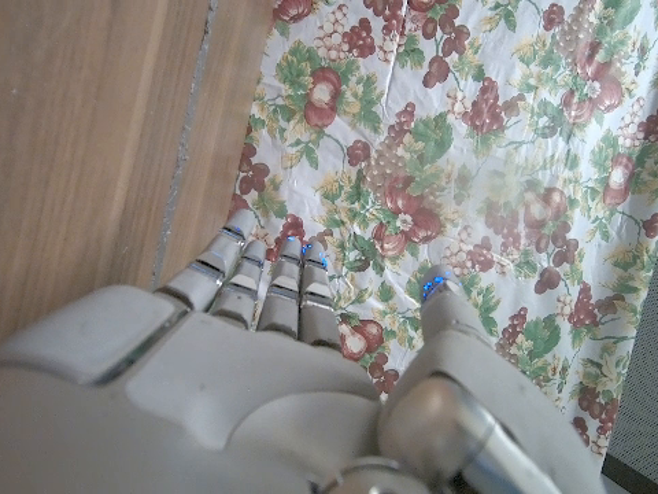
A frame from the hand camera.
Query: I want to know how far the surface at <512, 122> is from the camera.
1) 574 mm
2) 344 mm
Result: 1
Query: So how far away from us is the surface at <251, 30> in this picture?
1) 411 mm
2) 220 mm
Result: 1
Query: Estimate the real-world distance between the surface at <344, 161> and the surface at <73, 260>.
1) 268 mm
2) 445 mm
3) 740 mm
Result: 2
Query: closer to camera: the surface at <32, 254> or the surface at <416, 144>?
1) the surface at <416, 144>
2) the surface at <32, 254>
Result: 2
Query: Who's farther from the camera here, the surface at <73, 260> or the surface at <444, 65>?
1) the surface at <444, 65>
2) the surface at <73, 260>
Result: 1
